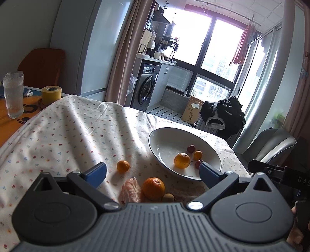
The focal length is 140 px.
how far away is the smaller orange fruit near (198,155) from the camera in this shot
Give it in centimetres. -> around 37.8 cm
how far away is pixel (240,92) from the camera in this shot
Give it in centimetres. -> around 186.2 cm
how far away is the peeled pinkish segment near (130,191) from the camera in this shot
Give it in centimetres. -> around 22.5 cm
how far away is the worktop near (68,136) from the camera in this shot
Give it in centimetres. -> around 31.2 cm
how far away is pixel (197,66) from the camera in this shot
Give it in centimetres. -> around 251.4 cm
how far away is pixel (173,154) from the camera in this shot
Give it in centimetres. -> around 37.8 cm
